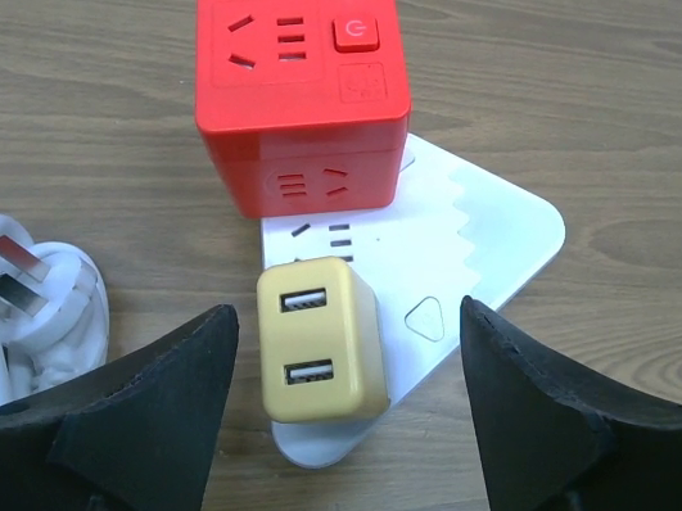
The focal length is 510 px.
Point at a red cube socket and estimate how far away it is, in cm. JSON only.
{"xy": [301, 80], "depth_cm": 14.1}
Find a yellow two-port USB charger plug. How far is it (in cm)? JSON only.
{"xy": [324, 343], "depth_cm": 13.8}
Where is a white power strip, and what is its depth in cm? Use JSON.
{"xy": [478, 227], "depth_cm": 19.8}
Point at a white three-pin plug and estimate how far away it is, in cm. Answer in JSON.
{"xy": [22, 285], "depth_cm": 15.3}
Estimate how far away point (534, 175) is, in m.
0.266
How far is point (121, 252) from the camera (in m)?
0.201
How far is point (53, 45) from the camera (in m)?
0.223
